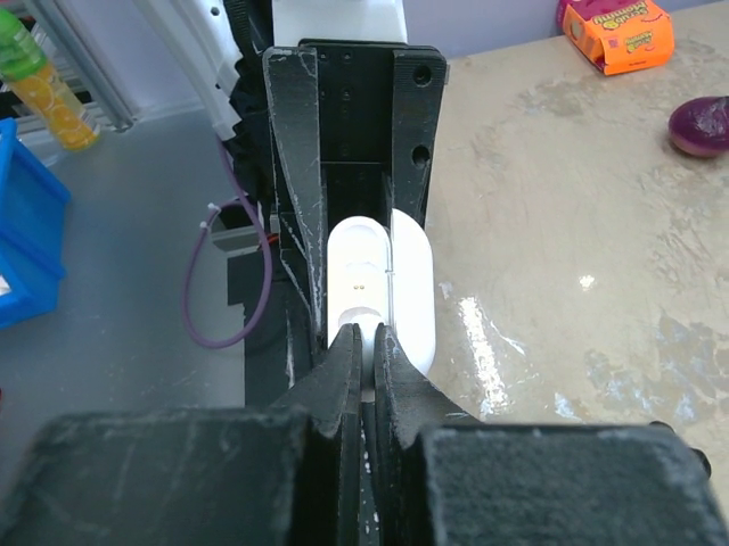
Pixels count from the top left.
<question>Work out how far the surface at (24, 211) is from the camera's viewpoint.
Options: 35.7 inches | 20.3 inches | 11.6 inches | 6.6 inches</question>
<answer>20.3 inches</answer>
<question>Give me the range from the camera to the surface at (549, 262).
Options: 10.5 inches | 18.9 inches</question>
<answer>18.9 inches</answer>
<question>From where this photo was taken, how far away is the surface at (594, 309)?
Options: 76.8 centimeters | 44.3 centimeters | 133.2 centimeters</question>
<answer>44.3 centimeters</answer>
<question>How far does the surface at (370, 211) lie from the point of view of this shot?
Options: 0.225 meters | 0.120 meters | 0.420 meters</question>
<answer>0.225 meters</answer>
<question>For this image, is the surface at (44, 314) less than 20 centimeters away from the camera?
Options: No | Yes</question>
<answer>No</answer>
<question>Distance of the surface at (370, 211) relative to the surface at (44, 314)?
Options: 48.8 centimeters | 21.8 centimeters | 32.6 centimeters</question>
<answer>48.8 centimeters</answer>
